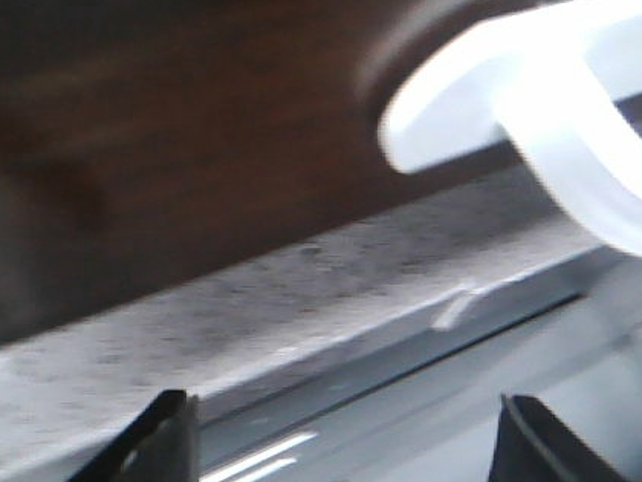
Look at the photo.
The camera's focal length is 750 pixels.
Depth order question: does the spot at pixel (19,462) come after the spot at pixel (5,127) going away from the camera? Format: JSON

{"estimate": true}

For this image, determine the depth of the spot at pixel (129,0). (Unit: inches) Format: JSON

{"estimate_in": 2.4}

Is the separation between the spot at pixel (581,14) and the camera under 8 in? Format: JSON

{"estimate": true}

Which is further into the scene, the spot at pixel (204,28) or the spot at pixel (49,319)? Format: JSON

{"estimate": "spot at pixel (49,319)"}

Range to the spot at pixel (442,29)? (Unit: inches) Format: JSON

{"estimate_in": 3.3}

